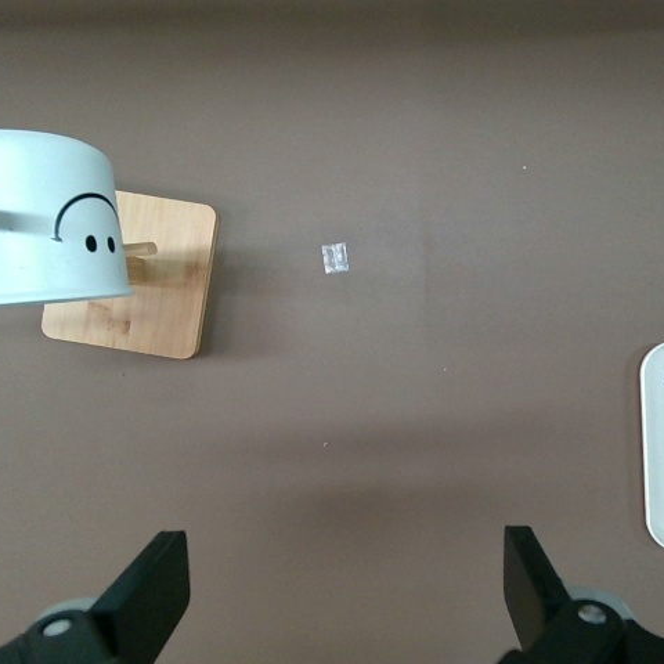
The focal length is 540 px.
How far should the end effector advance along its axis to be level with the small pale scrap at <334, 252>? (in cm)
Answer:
Roughly 40.3 cm ahead of the tips.
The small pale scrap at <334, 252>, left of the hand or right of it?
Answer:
Left, as far as I can tell.
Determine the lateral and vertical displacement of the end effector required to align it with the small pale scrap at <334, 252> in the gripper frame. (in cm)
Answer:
It's 4.2 cm left and 11.6 cm up in the gripper's frame.
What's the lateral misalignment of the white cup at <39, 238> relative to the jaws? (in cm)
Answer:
My estimate is 16.7 cm left.
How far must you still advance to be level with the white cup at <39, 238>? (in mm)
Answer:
118 mm more.
